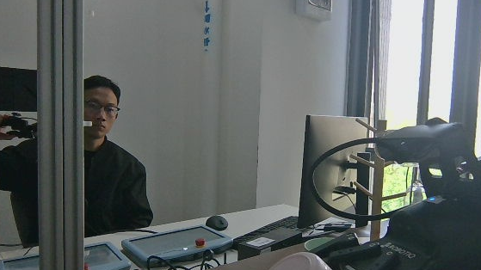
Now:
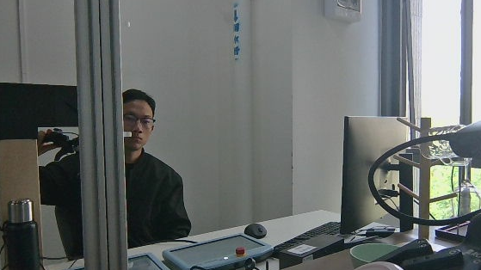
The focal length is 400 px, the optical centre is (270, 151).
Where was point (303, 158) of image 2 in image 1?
[268, 152]
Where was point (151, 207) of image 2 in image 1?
[112, 196]
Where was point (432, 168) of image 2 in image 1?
[389, 167]
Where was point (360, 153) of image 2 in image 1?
[319, 151]
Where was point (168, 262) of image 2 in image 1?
[127, 252]
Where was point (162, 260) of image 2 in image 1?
[121, 249]
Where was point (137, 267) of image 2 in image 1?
[95, 256]
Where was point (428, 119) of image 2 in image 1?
[384, 122]
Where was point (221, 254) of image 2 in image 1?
[181, 245]
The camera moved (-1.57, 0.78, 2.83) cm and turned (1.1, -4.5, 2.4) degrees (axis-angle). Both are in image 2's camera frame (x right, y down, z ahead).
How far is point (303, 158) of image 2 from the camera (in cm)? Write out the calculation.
In image 1: (268, 152)
Lens distortion: small
Corrected for the turn = (268, 152) rotated by (-1.1, 4.5, -2.4) degrees = (300, 159)
Parallax in x = 300 - 303 = -3 px, too small to triangulate
Depth ~ 269.5 cm
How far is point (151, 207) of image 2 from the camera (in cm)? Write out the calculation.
In image 1: (112, 196)
Lens distortion: small
Corrected for the turn = (112, 196) rotated by (-1.1, 4.5, -2.4) degrees = (149, 208)
Parallax in x = 149 - 151 = -2 px, too small to triangulate
Depth ~ 176.1 cm
